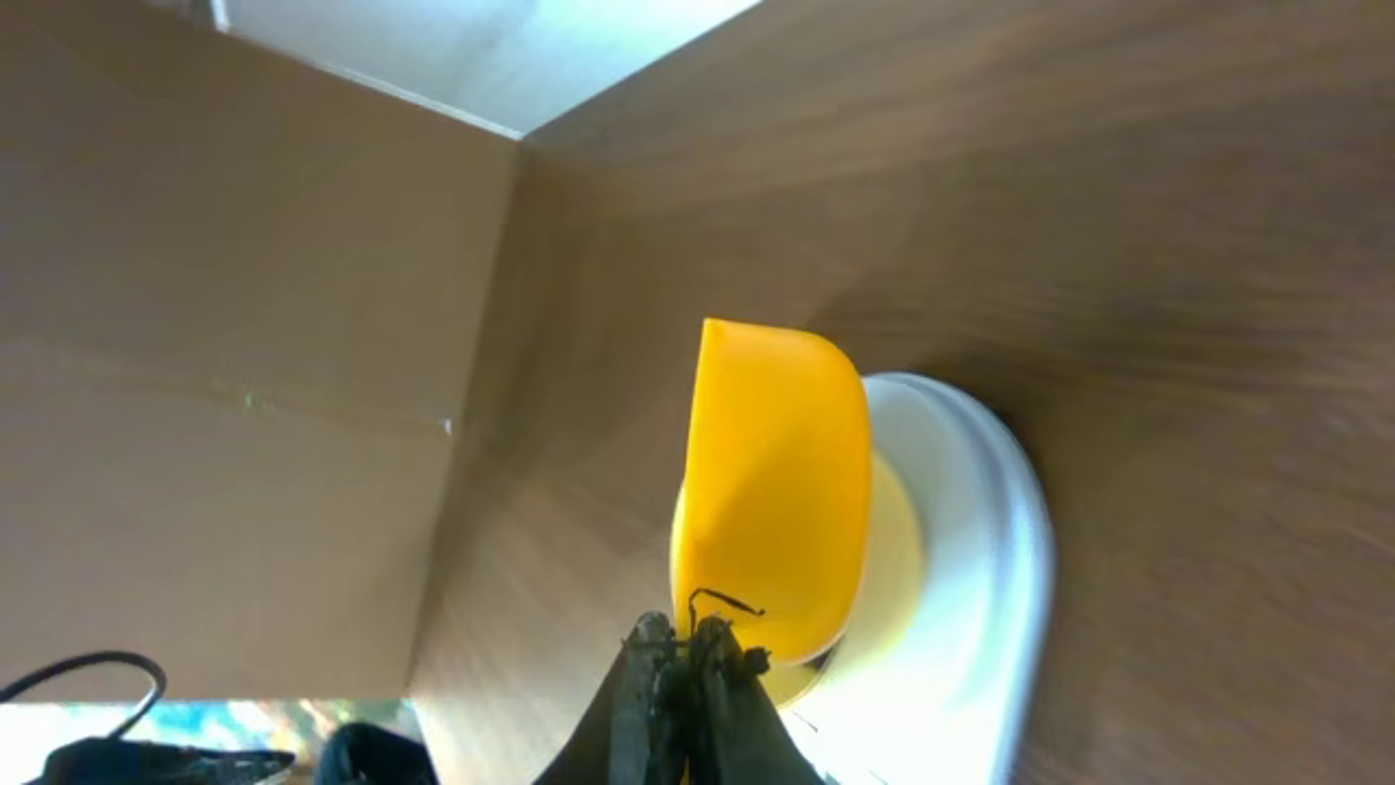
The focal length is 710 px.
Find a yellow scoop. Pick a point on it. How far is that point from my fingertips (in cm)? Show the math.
Where the fingertips would meet: pixel (690, 651), depth ≈ 9.5 cm
Yellow scoop: pixel (768, 546), depth ≈ 10.6 cm
Ahead = object depth - fingertip depth = 10.6 - 9.5 = 1.1 cm
Right of the fingertips ≈ 1.2 cm
Down from the fingertips ≈ -1.2 cm
Straight-line distance = sqrt(ahead^2 + right^2 + down^2) = sqrt(1.1^2 + 1.2^2 + (-1.2)^2) = 2.0 cm
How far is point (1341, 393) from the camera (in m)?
0.200
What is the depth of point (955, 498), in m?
0.258
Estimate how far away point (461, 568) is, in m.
0.880
